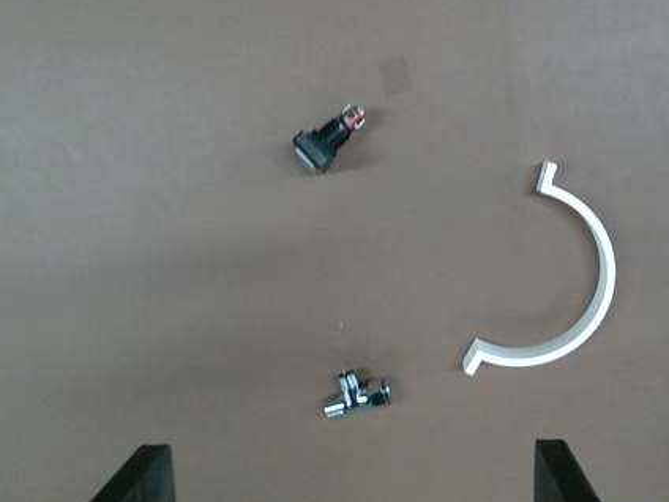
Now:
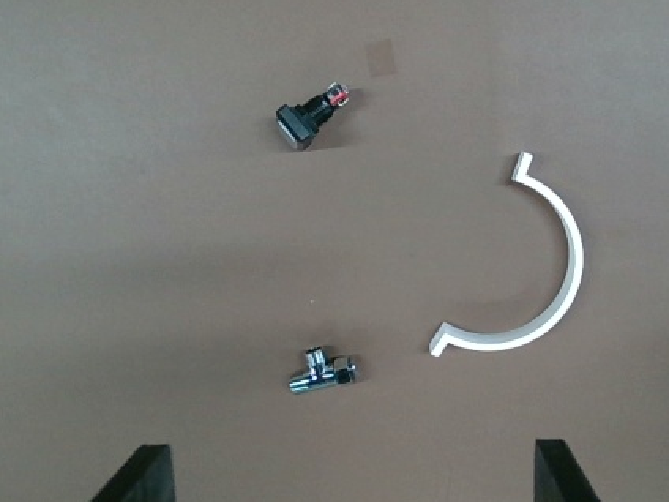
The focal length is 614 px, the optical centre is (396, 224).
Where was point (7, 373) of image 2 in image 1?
[45, 413]
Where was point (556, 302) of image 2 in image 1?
[589, 312]
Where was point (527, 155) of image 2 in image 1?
[551, 164]
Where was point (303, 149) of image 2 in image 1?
[322, 173]
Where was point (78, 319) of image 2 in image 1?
[110, 356]
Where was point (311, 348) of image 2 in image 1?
[344, 371]
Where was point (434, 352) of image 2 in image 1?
[468, 370]
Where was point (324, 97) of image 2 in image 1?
[340, 120]
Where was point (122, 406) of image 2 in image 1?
[160, 439]
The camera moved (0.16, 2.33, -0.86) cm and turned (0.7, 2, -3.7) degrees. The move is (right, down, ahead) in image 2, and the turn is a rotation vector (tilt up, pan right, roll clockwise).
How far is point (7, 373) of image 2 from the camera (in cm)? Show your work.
Match in image 1: (45, 413)
Lens distortion: small
Corrected for the turn = (45, 413) rotated by (-0.7, -2, 3.7) degrees = (2, 401)
Disparity in y = 401 - 373 = 28 px
Pixels from centre = 401 - 224 = 177 px
Depth = (focal length × move down - pixels from centre × move ahead) / disparity = (614 × 2.33 - 177 × (-0.86)) / 28 = (1430.62 - (-152.22)) / 28 = 1582.84 / 28 = 56.5 cm
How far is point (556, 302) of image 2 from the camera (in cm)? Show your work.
Match in image 1: (589, 312)
Lens distortion: small
Corrected for the turn = (589, 312) rotated by (-0.7, -2, 3.7) degrees = (560, 330)
Disparity in y = 330 - 302 = 28 px
Pixels from centre = 330 - 224 = 106 px
Depth = (focal length × move down - pixels from centre × move ahead) / disparity = (614 × 2.33 - 106 × (-0.86)) / 28 = (1430.62 - (-91.16)) / 28 = 1521.78 / 28 = 54.3 cm
